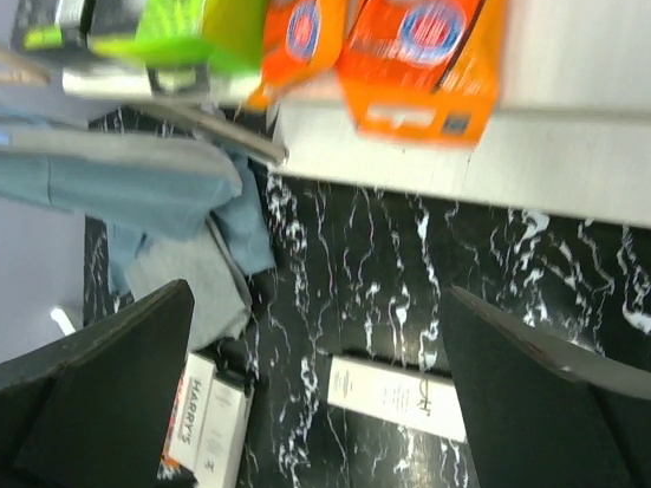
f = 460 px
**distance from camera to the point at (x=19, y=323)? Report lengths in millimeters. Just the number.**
872

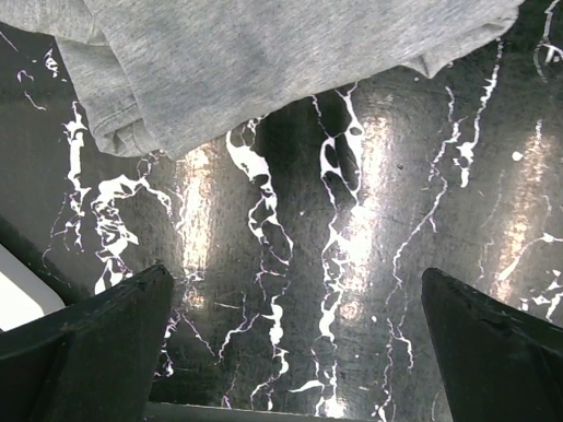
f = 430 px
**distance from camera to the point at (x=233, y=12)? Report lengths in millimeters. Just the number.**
204

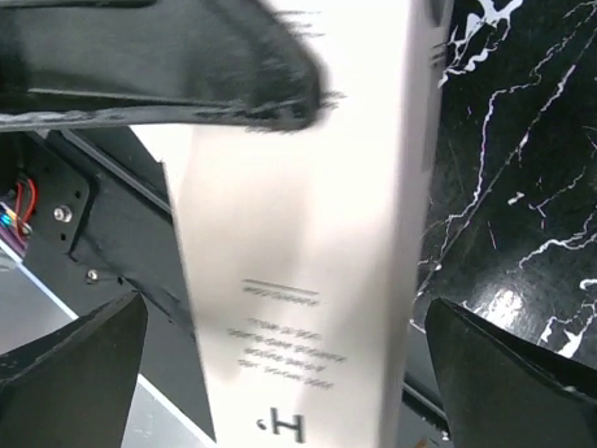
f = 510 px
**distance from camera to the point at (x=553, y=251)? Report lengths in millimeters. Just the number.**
261

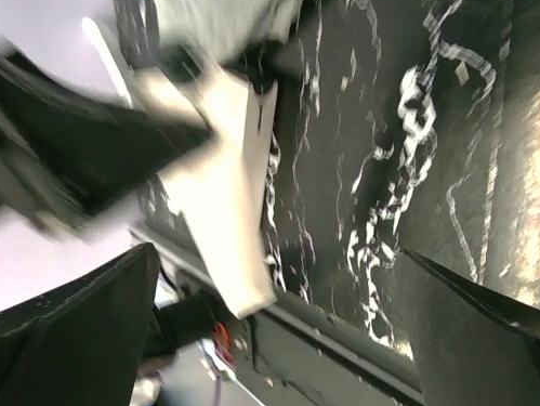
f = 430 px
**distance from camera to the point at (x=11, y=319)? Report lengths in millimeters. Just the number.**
85

